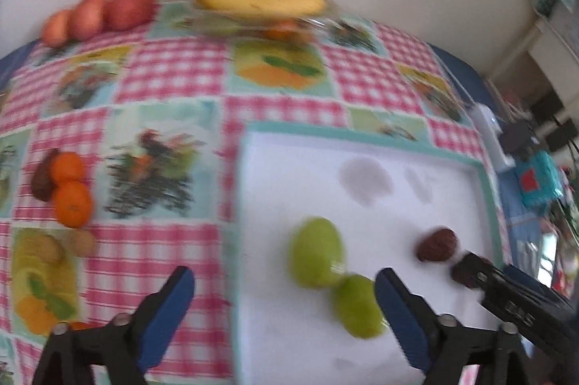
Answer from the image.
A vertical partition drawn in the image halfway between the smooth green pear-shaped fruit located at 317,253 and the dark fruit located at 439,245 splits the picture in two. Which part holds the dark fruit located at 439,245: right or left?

right

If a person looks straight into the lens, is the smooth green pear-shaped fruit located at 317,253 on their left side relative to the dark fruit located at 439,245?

no

